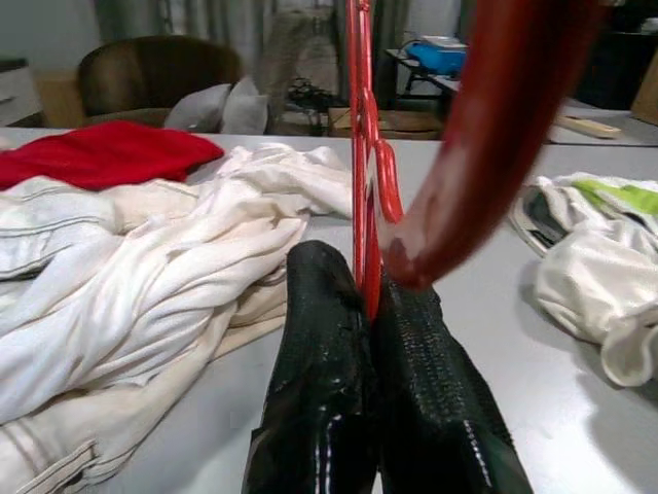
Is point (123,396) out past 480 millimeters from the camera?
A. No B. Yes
A.
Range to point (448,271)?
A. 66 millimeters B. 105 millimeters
A.
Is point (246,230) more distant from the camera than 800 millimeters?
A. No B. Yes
A.
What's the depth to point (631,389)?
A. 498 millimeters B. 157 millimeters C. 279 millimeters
C.
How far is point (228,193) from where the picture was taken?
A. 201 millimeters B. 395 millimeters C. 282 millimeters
B.
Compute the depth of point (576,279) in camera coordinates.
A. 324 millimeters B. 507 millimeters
A.
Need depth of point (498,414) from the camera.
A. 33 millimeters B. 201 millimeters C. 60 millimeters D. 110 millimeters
C.
